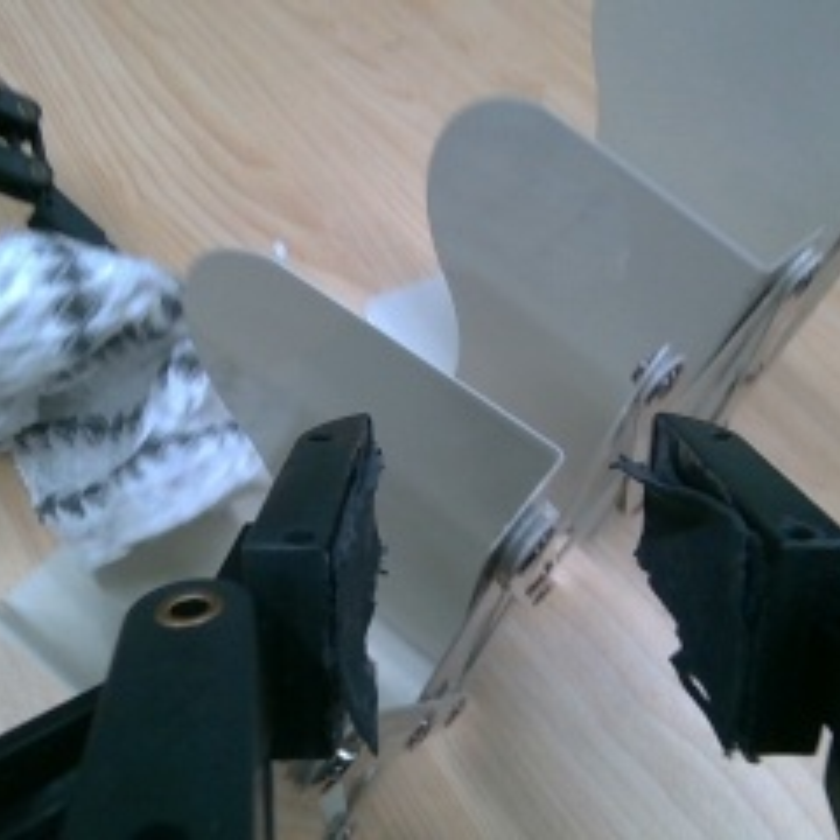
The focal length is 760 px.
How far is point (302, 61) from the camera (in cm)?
43.8
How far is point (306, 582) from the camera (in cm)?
7.1
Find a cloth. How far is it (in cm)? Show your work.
Position in the image: (54, 334)
Edge pixels: (8, 234), (159, 535)
Apparent span = sqrt((159 - 8)^2 + (535 - 234)^2) = 337 px
Physical span ≈ 10.4 cm
Depth = focal length * physical span / apparent span = 760 * 10.4 / 337 = 23.5 cm
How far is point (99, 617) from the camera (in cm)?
25.4
